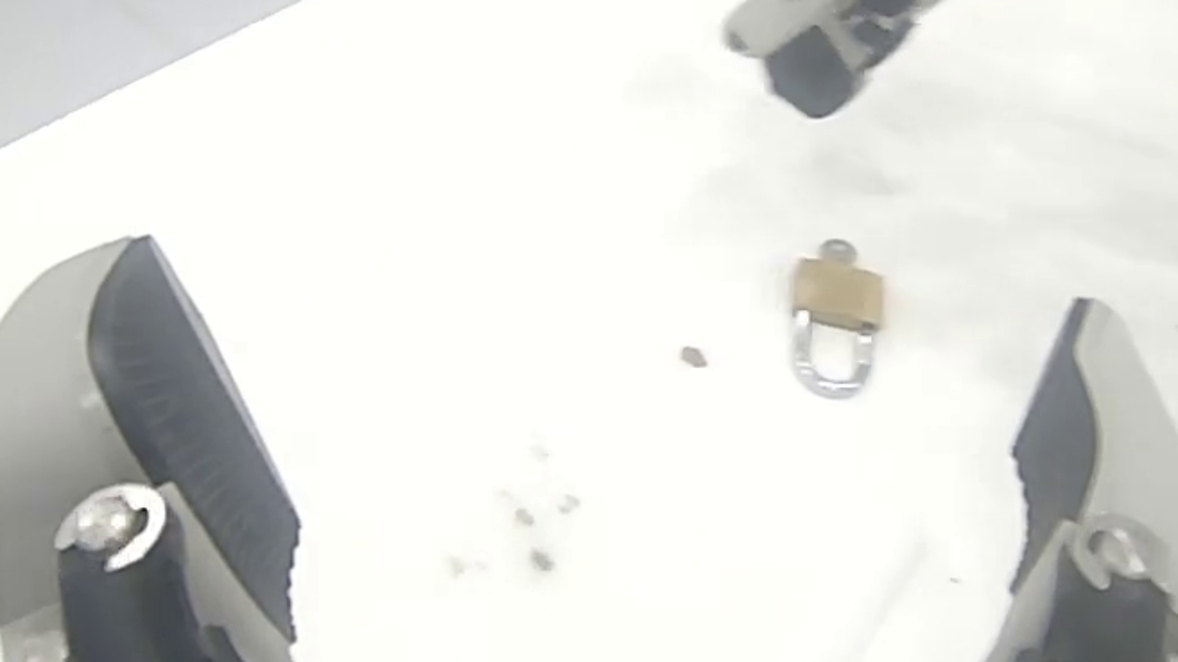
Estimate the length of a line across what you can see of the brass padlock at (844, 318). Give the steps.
True size ≈ 4.3 cm
Endpoints: (793, 318), (881, 318)
Size in the image = 881 − 793 = 88 px
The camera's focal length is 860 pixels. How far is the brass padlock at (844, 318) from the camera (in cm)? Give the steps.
Depth = focal length × true size / size in the image = 860 × 4.3 / 88 = 42.0 cm
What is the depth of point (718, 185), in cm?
47.6
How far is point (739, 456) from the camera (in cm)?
36.6
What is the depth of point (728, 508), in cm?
34.8
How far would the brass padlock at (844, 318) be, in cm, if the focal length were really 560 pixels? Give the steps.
Depth = focal length × true size / size in the image = 560 × 4.3 / 88 = 27.4 cm
